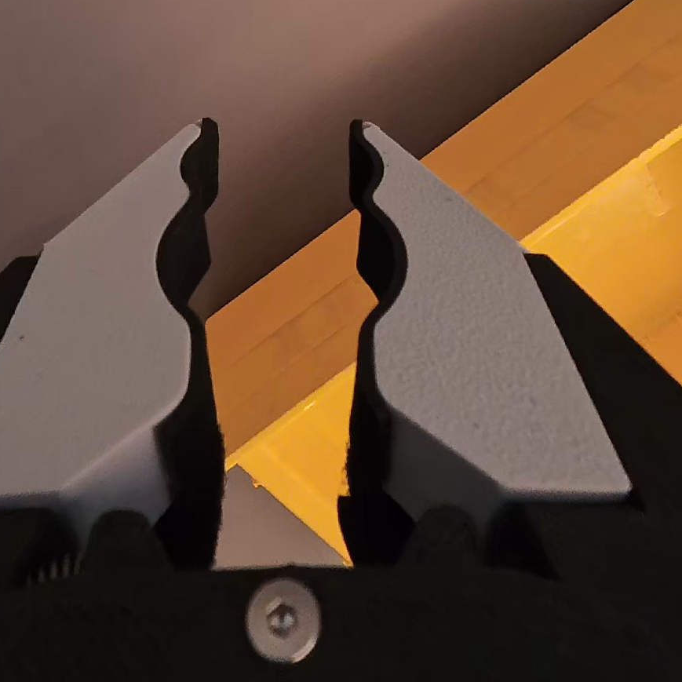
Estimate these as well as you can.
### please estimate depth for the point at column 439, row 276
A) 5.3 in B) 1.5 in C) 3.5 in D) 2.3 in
C

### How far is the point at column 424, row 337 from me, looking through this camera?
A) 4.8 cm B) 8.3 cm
B

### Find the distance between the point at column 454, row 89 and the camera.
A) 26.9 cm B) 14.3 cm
A

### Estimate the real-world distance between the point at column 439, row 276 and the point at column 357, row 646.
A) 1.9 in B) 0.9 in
A

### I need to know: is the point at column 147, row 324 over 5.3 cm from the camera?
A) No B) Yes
B

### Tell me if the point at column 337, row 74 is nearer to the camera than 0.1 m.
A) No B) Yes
A

